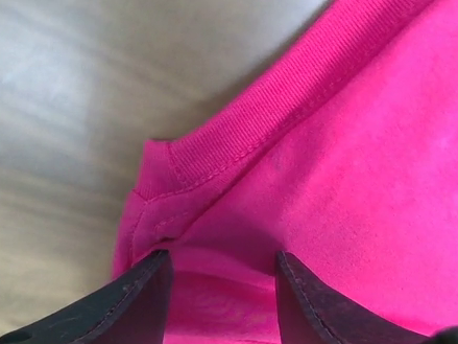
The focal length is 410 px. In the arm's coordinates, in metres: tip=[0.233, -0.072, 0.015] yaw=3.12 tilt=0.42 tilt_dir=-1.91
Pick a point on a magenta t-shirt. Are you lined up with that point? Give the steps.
Magenta t-shirt: at (395, 156)
Going straight down, the gripper lands at: (221, 259)
Error right in the image ≈ 0.061 m
Error up in the image ≈ 0.036 m
Image right, in the arm's axes = (cos(yaw), sin(yaw)) = (cos(3.12), sin(3.12)) = (-1.000, 0.022)
Image up, in the arm's axes = (-sin(yaw), cos(yaw)) = (-0.022, -1.000)
Move = error right · image right + error up · image up = 0.061 · (-1.000, 0.022) + 0.036 · (-0.022, -1.000) = (-0.062, -0.035) m
Goal = tip + move = (0.233, -0.072) + (-0.062, -0.035) = (0.171, -0.107) m
Distance to move = √((-0.062)² + (-0.035)²) = 0.071 m
Lined up (within 0.02 m)? 0.071 ≥ 0.02, so no
